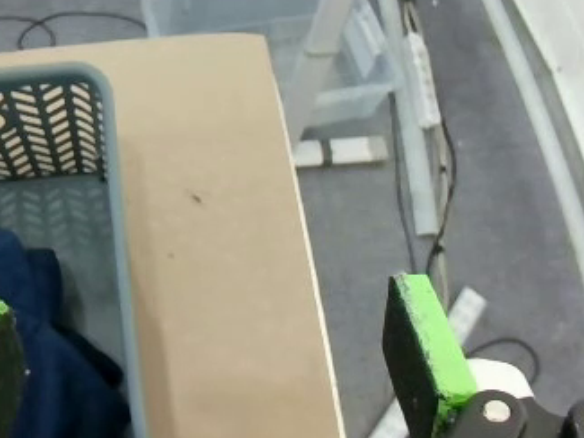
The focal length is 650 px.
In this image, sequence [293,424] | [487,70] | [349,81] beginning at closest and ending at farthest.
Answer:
[293,424] < [349,81] < [487,70]

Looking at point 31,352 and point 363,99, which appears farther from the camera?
point 363,99

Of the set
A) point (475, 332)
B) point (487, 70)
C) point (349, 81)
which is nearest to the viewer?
point (475, 332)

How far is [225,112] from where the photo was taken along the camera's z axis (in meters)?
0.481

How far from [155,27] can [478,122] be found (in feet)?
2.752

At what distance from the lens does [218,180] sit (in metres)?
0.461

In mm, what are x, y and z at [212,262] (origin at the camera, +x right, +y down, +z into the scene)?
(-53, 30, 439)

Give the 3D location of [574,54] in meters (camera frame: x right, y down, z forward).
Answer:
(0.732, -0.403, 1.542)

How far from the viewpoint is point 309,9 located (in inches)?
62.17

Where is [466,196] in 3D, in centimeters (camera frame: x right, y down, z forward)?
(42.1, -4.9, 154.6)

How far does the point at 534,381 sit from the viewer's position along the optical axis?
140.8cm

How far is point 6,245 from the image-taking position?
1.073 ft

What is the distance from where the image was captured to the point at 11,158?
404mm

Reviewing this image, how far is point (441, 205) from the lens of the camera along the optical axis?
152.6 cm

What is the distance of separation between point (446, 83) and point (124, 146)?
4.401 ft

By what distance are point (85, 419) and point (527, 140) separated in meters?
1.533

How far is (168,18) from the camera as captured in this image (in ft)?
4.779

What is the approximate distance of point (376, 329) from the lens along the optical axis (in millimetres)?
1404

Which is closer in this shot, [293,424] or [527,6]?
[293,424]

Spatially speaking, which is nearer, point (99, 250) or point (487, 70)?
point (99, 250)

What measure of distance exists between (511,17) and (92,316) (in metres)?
1.662

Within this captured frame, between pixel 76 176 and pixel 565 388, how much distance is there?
132.1cm

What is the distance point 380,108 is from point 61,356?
1.364 meters
